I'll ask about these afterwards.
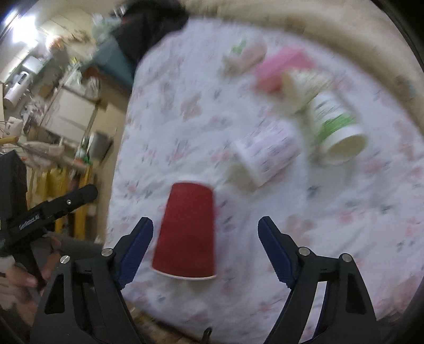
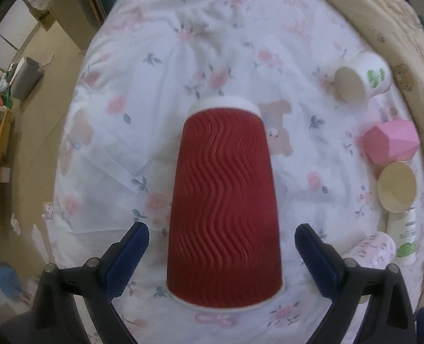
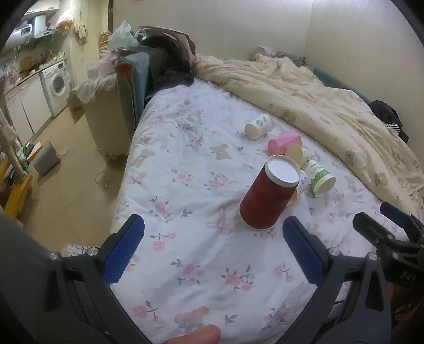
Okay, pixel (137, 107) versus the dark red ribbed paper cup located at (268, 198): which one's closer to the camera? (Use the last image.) The dark red ribbed paper cup located at (268, 198) is closer.
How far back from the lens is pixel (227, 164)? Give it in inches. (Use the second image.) It's 3.8 in away.
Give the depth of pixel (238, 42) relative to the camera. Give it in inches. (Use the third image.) I'd estimate 48.1 in.
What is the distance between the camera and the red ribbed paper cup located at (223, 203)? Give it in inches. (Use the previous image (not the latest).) The red ribbed paper cup located at (223, 203) sits about 3.6 in away.
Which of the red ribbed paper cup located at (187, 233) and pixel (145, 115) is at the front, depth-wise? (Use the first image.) The red ribbed paper cup located at (187, 233), by the look of it.
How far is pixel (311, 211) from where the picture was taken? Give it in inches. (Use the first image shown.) It's about 6.8 in away.
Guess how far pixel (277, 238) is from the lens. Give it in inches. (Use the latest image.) Around 10.7 in.
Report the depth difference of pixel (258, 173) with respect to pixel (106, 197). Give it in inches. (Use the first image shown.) I'd say -41.1 in.
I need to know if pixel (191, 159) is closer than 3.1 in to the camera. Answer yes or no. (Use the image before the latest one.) no
